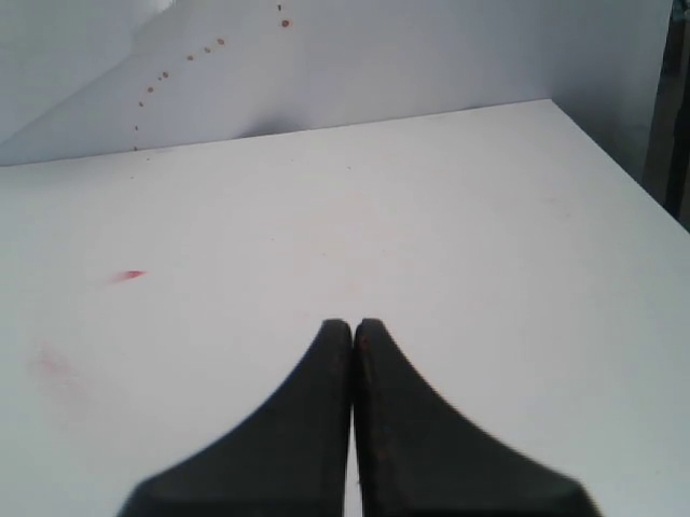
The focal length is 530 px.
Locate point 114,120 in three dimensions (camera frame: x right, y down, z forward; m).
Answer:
(-0.308, -0.157, 0.720)

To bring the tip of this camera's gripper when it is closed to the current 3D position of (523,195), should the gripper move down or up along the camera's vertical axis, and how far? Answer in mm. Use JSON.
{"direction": "up", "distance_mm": 74}

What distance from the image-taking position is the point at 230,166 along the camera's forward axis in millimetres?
660

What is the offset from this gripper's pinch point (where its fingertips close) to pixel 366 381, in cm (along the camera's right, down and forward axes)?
(0.2, -0.9, -3.0)

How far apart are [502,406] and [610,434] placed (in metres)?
0.058

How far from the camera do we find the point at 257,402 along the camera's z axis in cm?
34.7

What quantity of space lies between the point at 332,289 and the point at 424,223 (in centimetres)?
12.2

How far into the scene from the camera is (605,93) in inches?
28.07

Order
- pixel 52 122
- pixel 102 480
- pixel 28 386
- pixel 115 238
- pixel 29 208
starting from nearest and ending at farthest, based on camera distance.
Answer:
1. pixel 102 480
2. pixel 28 386
3. pixel 115 238
4. pixel 29 208
5. pixel 52 122

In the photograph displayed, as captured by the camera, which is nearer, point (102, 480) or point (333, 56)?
point (102, 480)

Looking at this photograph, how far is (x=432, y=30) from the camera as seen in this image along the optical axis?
0.667 metres

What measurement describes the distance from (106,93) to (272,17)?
0.240 metres

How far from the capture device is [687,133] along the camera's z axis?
673mm

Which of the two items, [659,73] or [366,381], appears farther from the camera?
[659,73]

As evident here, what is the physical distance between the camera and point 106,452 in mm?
327

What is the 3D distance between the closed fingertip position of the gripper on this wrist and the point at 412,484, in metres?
0.065

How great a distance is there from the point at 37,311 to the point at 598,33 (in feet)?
2.275

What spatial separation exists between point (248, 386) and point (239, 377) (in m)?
0.011

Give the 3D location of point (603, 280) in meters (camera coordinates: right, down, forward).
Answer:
(0.197, 0.033, 0.407)

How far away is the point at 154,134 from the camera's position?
73.3 cm

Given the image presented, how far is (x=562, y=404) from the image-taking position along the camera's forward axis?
0.319m

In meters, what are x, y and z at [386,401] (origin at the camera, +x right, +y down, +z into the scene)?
(0.006, 0.025, 0.081)

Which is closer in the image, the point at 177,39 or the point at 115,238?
the point at 115,238

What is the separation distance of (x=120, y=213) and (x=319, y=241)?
24.3cm

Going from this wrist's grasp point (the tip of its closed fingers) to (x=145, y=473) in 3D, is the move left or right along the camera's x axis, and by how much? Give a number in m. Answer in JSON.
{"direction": "left", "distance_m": 0.118}

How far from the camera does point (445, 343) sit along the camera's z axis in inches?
14.61

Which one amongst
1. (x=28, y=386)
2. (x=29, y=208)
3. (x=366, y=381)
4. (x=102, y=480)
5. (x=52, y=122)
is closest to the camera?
(x=366, y=381)
